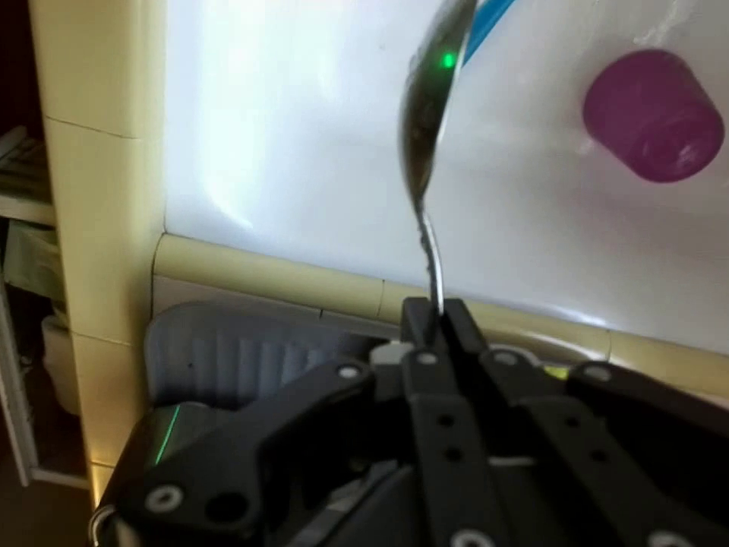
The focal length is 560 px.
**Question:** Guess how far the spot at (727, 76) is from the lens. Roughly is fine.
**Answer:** 42 centimetres

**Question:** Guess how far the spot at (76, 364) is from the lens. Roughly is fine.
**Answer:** 38 centimetres

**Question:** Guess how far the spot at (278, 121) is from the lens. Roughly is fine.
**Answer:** 41 centimetres

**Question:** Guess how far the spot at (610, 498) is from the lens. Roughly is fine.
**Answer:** 8 centimetres

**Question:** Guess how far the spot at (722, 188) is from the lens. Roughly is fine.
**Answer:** 46 centimetres

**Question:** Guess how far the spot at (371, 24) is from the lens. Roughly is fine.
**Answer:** 41 centimetres

